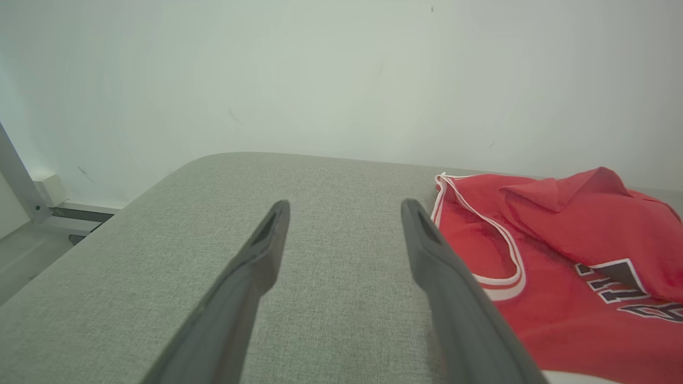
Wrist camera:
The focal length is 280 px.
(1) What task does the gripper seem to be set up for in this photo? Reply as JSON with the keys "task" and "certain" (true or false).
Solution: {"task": "handling or folding a garment on a flat surface", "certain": false}
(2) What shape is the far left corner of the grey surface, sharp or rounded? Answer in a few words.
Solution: Rounded
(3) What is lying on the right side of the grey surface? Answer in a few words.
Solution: A sports jersey
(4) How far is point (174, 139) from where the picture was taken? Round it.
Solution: 26 inches.
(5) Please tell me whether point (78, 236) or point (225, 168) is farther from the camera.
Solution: Point (78, 236).
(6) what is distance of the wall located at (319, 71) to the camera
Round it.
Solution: 22 inches.
